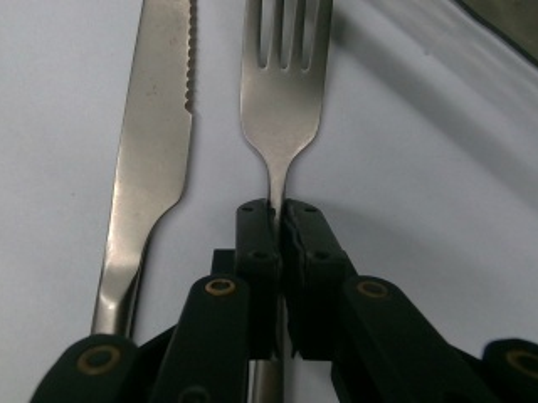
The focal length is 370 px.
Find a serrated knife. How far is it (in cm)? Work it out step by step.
Pixel: (147, 158)
Edges: (116, 163), (185, 173)
Size in the image = sqrt((185 - 116)**2 + (173 - 163)**2) = 70 px
Real size ~ 2.1 cm
Depth = focal length * real size / size in the image = 370 * 2.1 / 70 = 11.1 cm
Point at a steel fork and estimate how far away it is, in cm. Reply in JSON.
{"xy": [283, 93], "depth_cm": 8.9}
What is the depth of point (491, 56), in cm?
10.2
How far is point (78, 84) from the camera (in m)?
0.108
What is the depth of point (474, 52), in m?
0.102
